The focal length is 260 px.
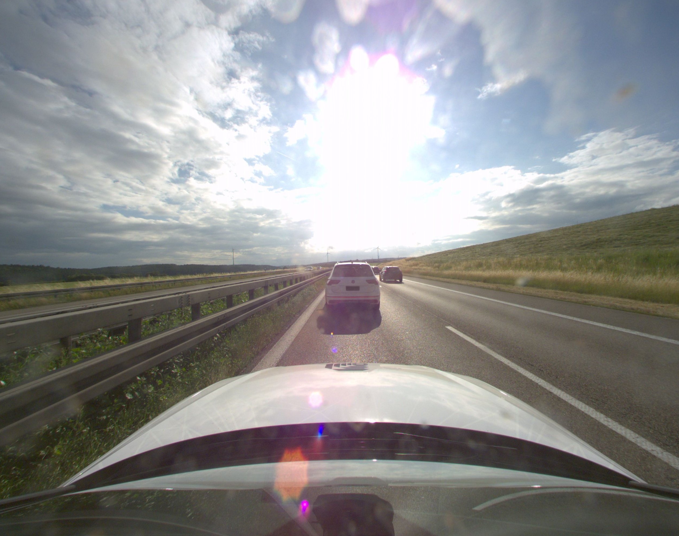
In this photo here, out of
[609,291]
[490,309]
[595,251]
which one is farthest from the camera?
[595,251]

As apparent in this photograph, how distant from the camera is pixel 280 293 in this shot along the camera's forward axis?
29.3 ft

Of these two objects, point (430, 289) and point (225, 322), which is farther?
point (430, 289)

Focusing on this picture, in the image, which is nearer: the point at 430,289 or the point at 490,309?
the point at 490,309

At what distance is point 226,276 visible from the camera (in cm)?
3553

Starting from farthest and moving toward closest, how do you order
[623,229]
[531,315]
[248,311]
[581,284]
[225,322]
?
1. [623,229]
2. [581,284]
3. [531,315]
4. [248,311]
5. [225,322]

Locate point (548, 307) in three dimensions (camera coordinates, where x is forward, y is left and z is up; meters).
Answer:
(9.02, -7.27, -1.36)

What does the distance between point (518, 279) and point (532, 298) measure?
8.29 meters

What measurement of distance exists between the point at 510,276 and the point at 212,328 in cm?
2309

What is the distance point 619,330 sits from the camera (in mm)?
5794

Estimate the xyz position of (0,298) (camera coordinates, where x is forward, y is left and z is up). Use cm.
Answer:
(1238, 1576, -140)

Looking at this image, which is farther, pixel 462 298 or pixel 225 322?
pixel 462 298

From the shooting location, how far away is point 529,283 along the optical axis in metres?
17.5

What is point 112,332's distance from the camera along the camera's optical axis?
3.11m

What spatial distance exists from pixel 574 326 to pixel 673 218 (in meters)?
67.3

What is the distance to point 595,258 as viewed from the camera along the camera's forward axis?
90.8 feet

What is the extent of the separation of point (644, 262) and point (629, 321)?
25486mm

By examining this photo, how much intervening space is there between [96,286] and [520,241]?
94835 millimetres

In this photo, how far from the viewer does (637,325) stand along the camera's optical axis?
6274 mm

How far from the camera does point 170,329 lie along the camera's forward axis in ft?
12.0

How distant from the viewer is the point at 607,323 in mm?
6480

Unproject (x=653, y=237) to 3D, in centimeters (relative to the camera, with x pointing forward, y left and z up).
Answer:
(3456, -4225, 402)

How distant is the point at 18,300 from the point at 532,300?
23.7 meters
